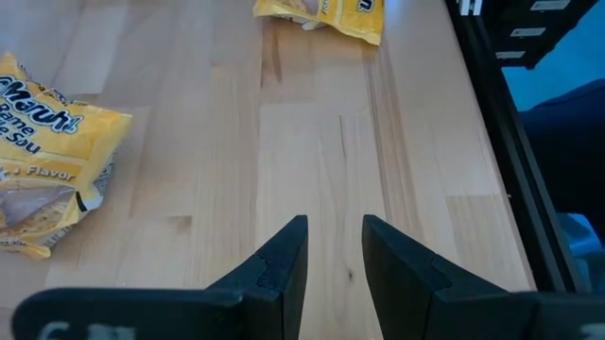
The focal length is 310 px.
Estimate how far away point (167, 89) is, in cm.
27.0
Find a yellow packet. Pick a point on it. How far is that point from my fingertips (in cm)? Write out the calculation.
Where the fingertips would meet: pixel (333, 226), depth ≈ 11.0 cm
Yellow packet: pixel (61, 135), depth ≈ 20.2 cm
Ahead = object depth - fingertip depth = 20.2 - 11.0 = 9.2 cm
Right of the fingertips ≈ -17.2 cm
Down from the fingertips ≈ -4.4 cm
Total distance = sqrt(ahead^2 + right^2 + down^2) = sqrt(9.2^2 + (-17.2)^2 + (-4.4)^2) = 20.0 cm
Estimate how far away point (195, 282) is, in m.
0.207
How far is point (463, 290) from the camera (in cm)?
5.8
